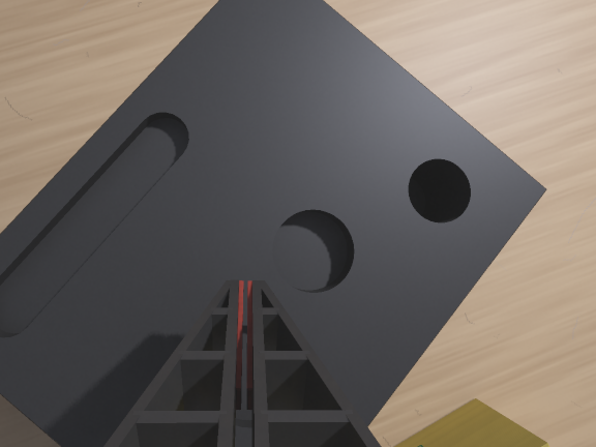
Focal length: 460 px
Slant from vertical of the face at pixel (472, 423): 0 deg
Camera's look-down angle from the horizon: 81 deg
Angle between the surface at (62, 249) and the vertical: 90 deg
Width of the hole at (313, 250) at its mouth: 1 in
